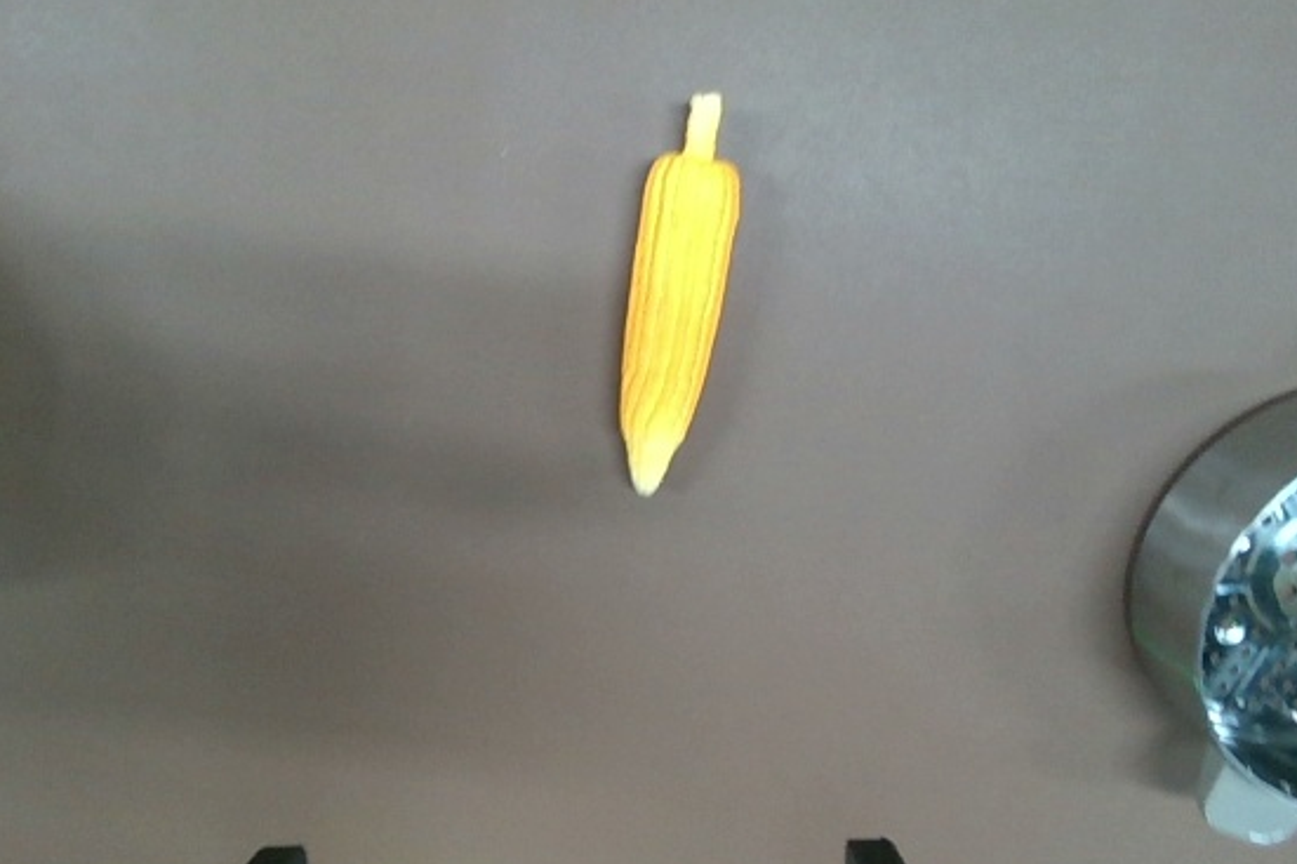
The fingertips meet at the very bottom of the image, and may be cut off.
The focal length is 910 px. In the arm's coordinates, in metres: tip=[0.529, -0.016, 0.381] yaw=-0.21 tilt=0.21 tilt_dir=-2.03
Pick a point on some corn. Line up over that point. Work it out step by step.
Corn: pixel (690, 205)
Going straight down, the gripper lands at: (648, 427)
Gap right in the picture ~ 0.022 m
Gap up in the picture ~ 0.113 m
Picture right, in the arm's axes = (cos(yaw), sin(yaw)) = (cos(-0.21), sin(-0.21)) = (0.978, -0.208)
Picture up, in the arm's axes = (-sin(yaw), cos(yaw)) = (0.208, 0.978)
Move = gap right * picture right + gap up * picture up = 0.022 * (0.978, -0.208) + 0.113 * (0.208, 0.978) = (0.045, 0.106) m
Target = tip + move = (0.529, -0.016) + (0.045, 0.106) = (0.574, 0.090) m
Distance to move = sqrt(0.045**2 + 0.106**2) = 0.115 m
Lined up already (within 0.02 m)? 0.115 >= 0.02, so no
